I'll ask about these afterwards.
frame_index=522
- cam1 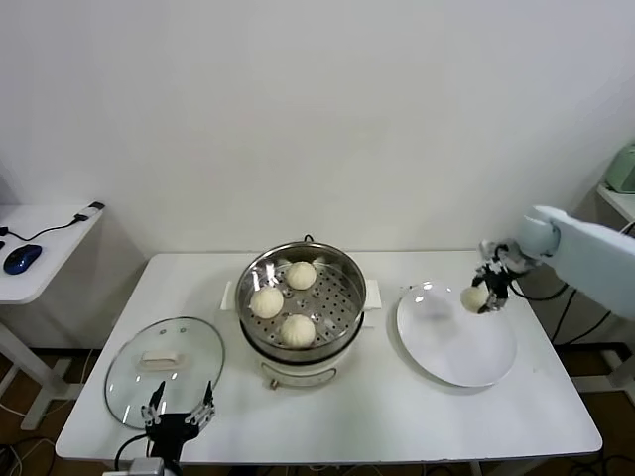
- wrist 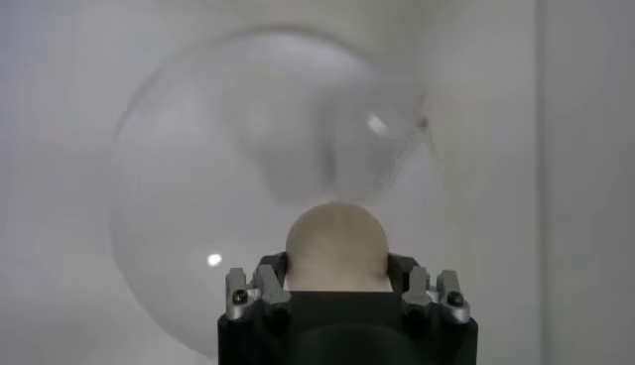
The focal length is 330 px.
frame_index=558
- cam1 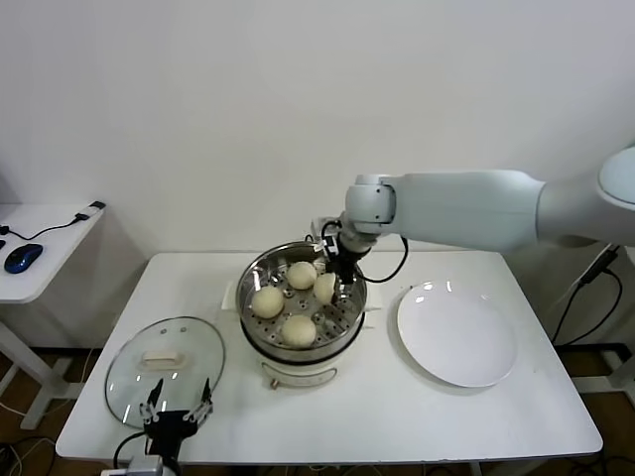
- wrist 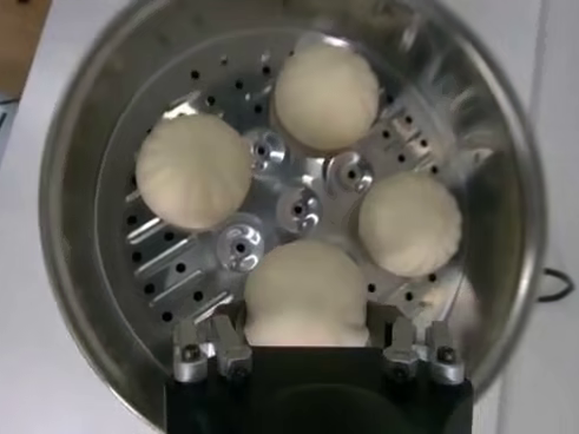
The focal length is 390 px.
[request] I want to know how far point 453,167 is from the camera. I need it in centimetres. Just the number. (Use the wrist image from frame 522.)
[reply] 35.1
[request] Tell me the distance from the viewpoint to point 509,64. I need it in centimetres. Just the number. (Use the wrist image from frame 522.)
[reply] 36.0
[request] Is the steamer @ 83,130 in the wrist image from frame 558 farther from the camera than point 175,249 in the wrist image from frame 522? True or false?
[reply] False
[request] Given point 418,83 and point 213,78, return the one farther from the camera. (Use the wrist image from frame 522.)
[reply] point 418,83
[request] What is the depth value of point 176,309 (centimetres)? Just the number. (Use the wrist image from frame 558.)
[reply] 26.0
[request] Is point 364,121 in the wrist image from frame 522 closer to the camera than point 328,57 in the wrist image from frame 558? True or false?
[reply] False
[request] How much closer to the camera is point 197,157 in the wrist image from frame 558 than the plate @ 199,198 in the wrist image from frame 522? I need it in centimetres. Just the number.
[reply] 7.8
